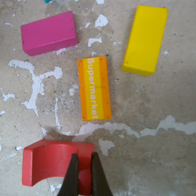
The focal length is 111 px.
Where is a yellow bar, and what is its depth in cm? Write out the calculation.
Position in the image: (145, 40)
Edge pixels: (129, 36), (161, 43)
Span in pixels = √((161 - 129)² + (43 - 36)²) = 33 px
True span ≈ 2.8 cm
Depth = focal length · true span / span in pixels = 111 · 2.8 / 33 = 9.4 cm
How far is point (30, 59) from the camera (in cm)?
13.5
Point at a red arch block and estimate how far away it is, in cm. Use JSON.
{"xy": [48, 163], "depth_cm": 10.3}
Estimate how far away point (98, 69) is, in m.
0.106
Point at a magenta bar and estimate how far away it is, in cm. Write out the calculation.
Position in the image: (49, 33)
Edge pixels: (22, 41), (75, 27)
Span in pixels = √((75 - 22)² + (41 - 27)²) = 55 px
True span ≈ 6.1 cm
Depth = focal length · true span / span in pixels = 111 · 6.1 / 55 = 12.3 cm
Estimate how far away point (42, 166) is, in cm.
10.0
